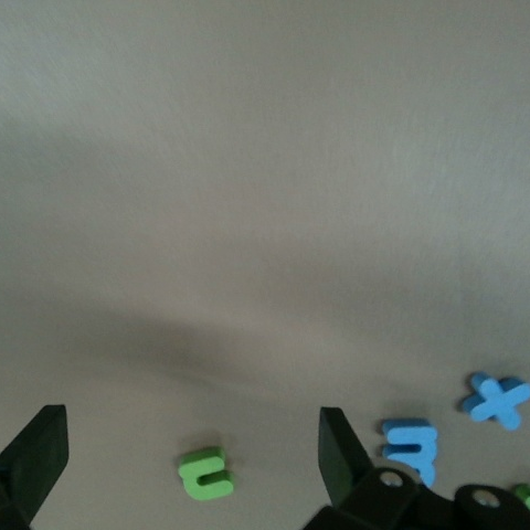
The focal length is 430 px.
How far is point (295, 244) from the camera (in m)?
0.195
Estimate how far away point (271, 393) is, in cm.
21.1
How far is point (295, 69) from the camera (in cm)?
18.0
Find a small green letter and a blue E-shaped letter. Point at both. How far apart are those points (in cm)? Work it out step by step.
Small green letter: pixel (207, 473), depth ≈ 21.5 cm
Blue E-shaped letter: pixel (411, 449), depth ≈ 21.0 cm
Difference in the image plane ≈ 10.2 cm
Depth difference = 21.5 − 21.0 = 0.5 cm
Straight-line distance = √(difference in the image plane² + depth difference²) = √(10.2² + 0.5²) = 10.2 cm
